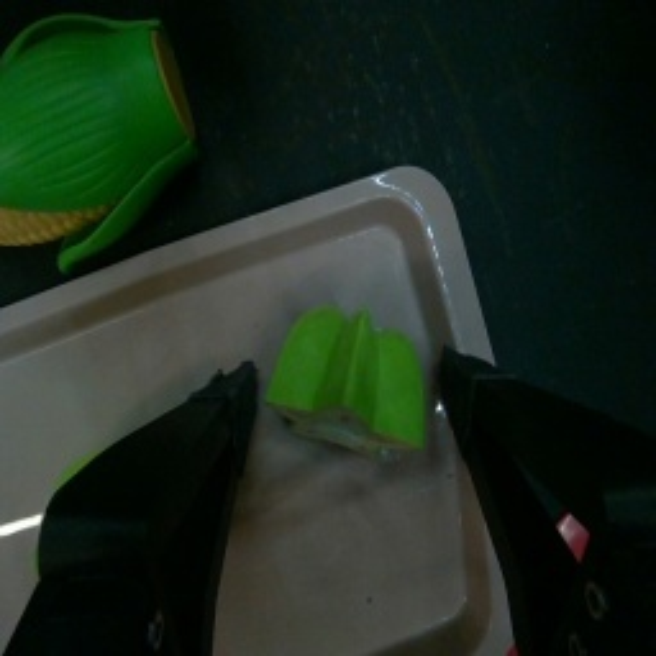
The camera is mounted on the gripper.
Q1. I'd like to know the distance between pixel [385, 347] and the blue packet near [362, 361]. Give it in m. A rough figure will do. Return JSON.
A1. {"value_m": null}

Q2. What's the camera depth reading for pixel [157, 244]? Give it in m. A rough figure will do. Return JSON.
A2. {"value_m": 0.15}

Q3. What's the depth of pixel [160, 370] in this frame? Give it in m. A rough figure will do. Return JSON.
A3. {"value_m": 0.15}

